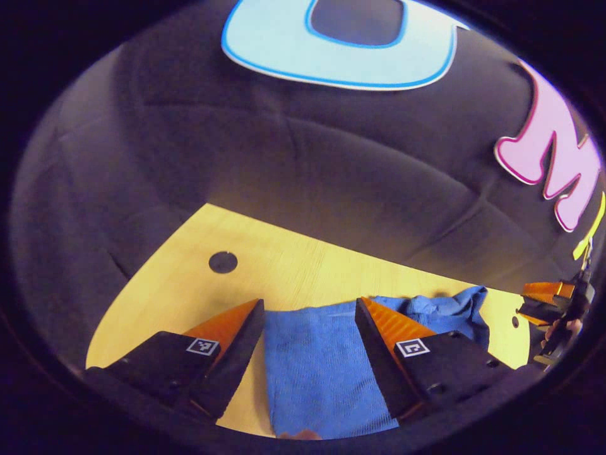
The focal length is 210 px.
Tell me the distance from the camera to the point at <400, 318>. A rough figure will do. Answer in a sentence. From where the picture was taken, the point at <400, 318> is about 105 mm away.
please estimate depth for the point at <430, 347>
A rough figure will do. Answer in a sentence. The distance between the lens and the point at <430, 347> is 61 mm.
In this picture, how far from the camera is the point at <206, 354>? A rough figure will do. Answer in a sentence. Measured from the camera, the point at <206, 354> is 63 mm away.
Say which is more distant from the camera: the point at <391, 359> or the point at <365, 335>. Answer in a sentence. Given the point at <391, 359> and the point at <365, 335>, the farther one from the lens is the point at <365, 335>.
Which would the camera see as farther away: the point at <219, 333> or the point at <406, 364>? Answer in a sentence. Of the point at <219, 333> and the point at <406, 364>, the more distant from the viewpoint is the point at <219, 333>.
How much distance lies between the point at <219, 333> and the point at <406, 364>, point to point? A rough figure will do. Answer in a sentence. The 3D distance between the point at <219, 333> and the point at <406, 364> comes to 94 mm.
